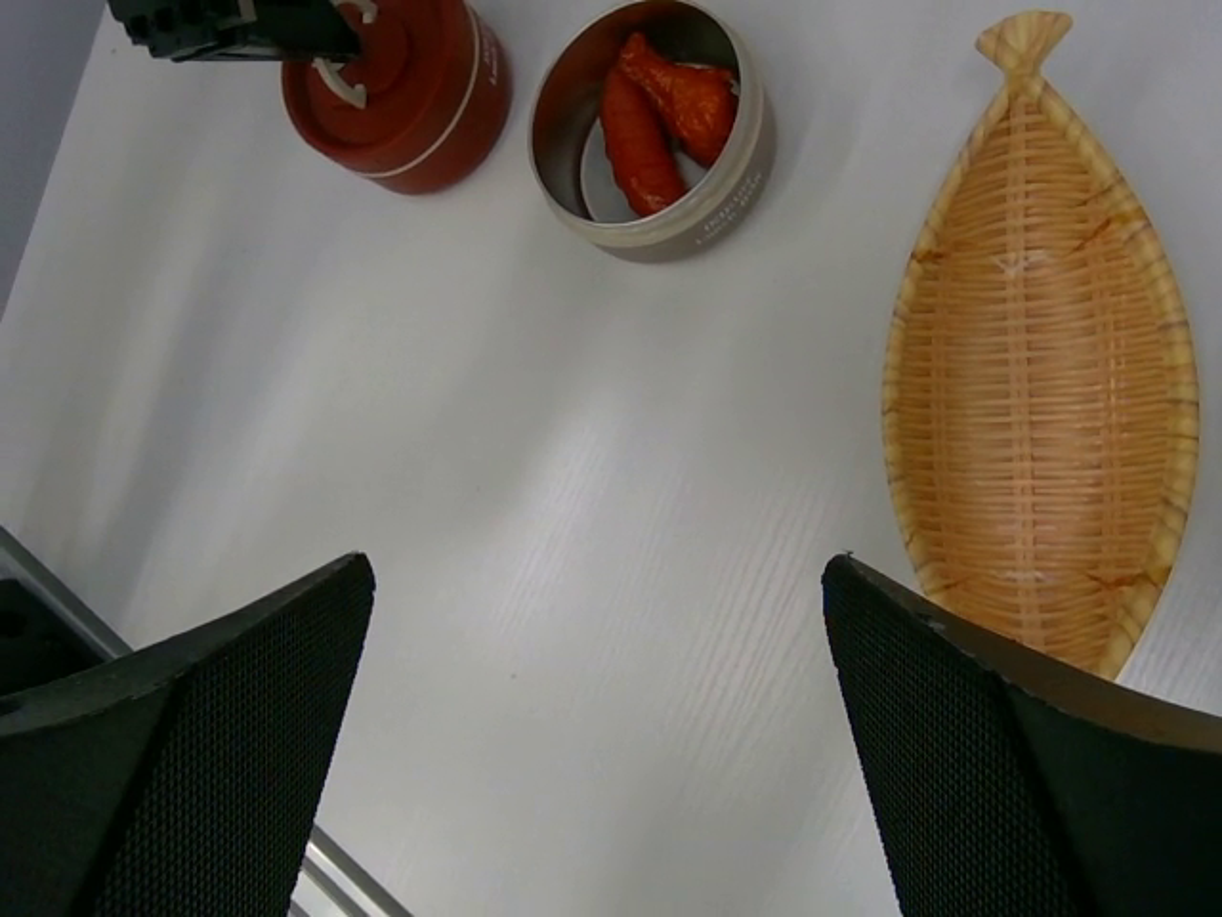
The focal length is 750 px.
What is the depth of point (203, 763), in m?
0.087
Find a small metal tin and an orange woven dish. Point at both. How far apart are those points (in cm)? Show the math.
Small metal tin: pixel (569, 163), depth ≈ 39.2 cm
Orange woven dish: pixel (1041, 381), depth ≈ 30.6 cm
Offset in the image plane ≈ 23.4 cm
Depth offset = 39.2 - 30.6 = 8.6 cm
Total distance = sqrt(offset in the image plane^2 + depth offset^2) = sqrt(23.4^2 + 8.6^2) = 24.9 cm
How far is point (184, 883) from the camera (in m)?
0.084
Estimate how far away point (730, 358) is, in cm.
37.0
